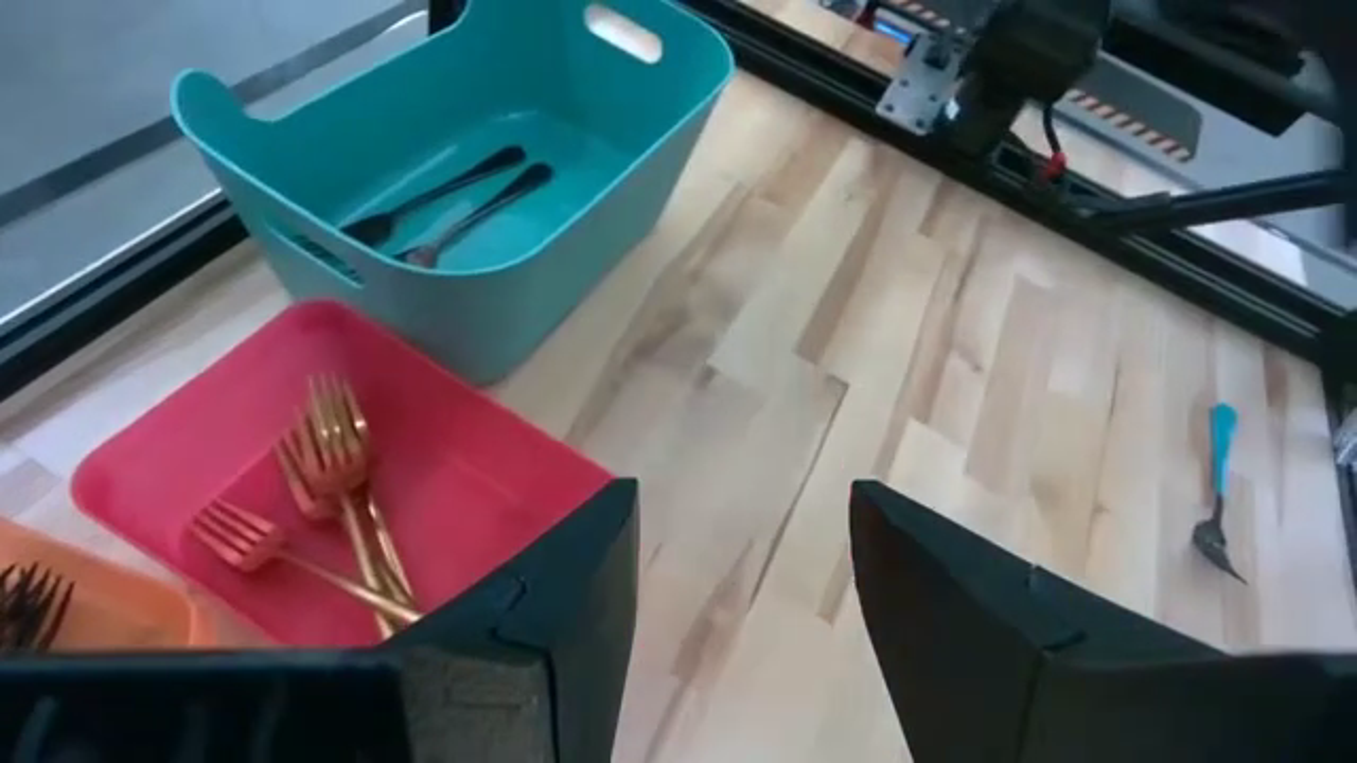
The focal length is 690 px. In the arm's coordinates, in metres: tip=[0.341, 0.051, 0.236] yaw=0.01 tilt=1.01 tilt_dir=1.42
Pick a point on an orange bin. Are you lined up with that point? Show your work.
Orange bin: at (107, 615)
Going straight down, the gripper lands at: (573, 753)
Gap right in the image ≈ -0.201 m
Gap up in the image ≈ 0.042 m
Image right, in the arm's axes = (cos(yaw), sin(yaw)) = (cos(0.01), sin(0.01)) = (1.000, 0.010)
Image up, in the arm's axes = (-sin(yaw), cos(yaw)) = (-0.010, 1.000)
Move = gap right × image right + gap up × image up = -0.201 × (1.000, 0.010) + 0.042 × (-0.010, 1.000) = (-0.201, 0.040) m
Target = tip + move = (0.341, 0.051) + (-0.201, 0.040) = (0.140, 0.091) m
Length of the move = √((-0.201)² + 0.040²) = 0.205 m
Lined up (within 0.02 m)? 0.205 ≥ 0.02, so no
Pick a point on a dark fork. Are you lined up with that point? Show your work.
Dark fork: at (378, 223)
Going straight down, the gripper lands at: (573, 753)
Gap right in the image ≈ -0.152 m
Gap up in the image ≈ 0.288 m
Image right, in the arm's axes = (cos(yaw), sin(yaw)) = (cos(0.01), sin(0.01)) = (1.000, 0.010)
Image up, in the arm's axes = (-sin(yaw), cos(yaw)) = (-0.010, 1.000)
Move = gap right × image right + gap up × image up = -0.152 × (1.000, 0.010) + 0.288 × (-0.010, 1.000) = (-0.155, 0.286) m
Target = tip + move = (0.341, 0.051) + (-0.155, 0.286) = (0.186, 0.337) m
Length of the move = √((-0.155)² + 0.286²) = 0.325 m
Lined up (within 0.02 m)? 0.325 ≥ 0.02, so no
